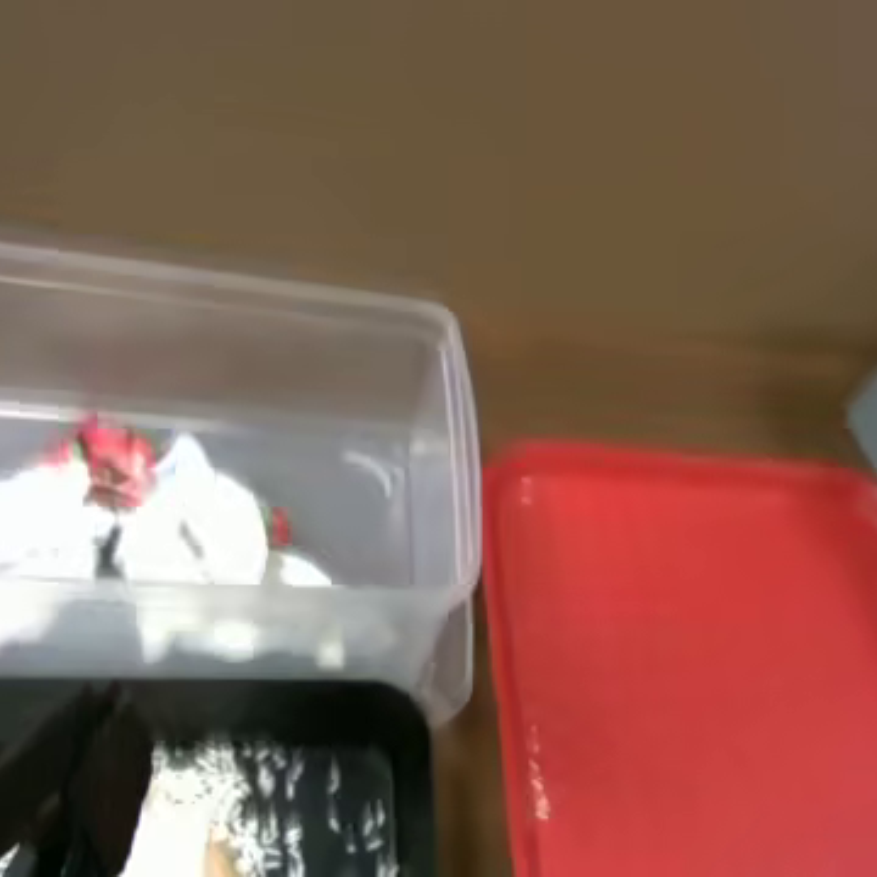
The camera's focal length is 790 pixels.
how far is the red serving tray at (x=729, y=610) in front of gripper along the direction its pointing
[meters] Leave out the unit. 0.287
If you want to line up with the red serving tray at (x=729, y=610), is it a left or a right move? right
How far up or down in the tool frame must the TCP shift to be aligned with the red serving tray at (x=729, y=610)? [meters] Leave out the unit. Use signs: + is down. 0.208
